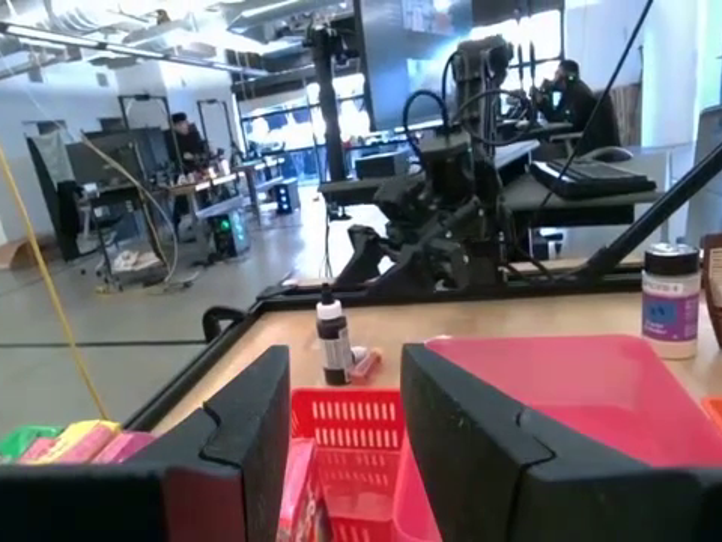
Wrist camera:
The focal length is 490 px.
How much farther forward along the gripper's pointing direction is the dark bottle at pixel x=333, y=341 than the fingertips in cm? Leave out the unit.
39
